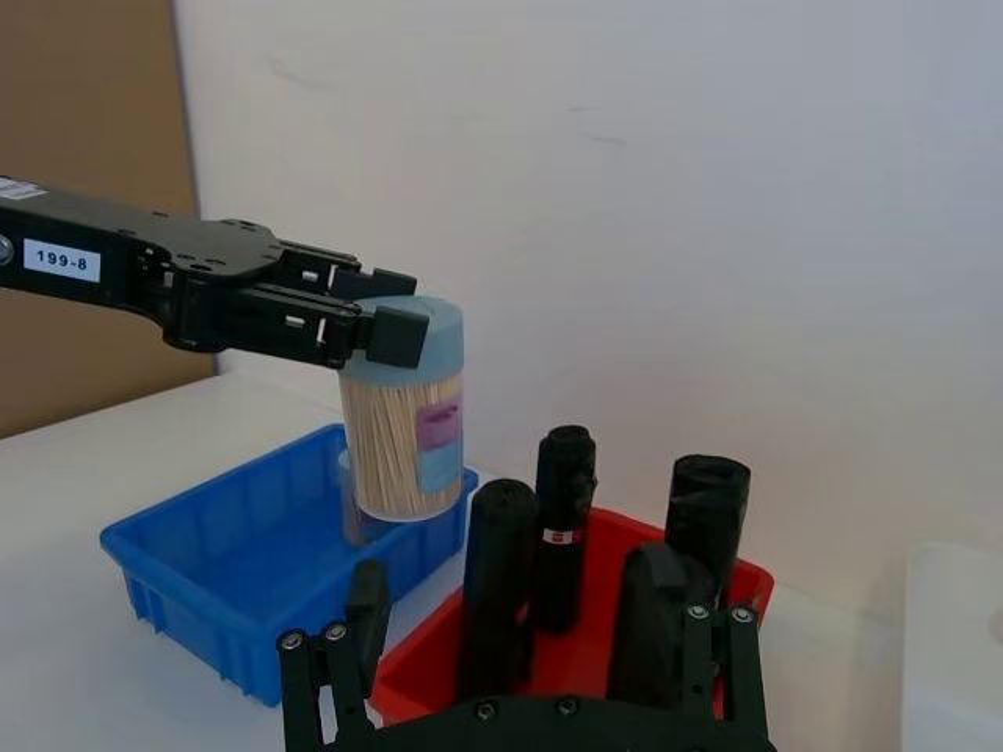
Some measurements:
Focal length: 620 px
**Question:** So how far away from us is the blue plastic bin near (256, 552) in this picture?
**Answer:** 20.9 in

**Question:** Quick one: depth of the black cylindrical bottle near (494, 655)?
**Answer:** 14.1 in

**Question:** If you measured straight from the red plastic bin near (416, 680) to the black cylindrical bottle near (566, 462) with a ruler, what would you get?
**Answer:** 6.3 in

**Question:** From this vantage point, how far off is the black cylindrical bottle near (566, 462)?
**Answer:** 16.0 in

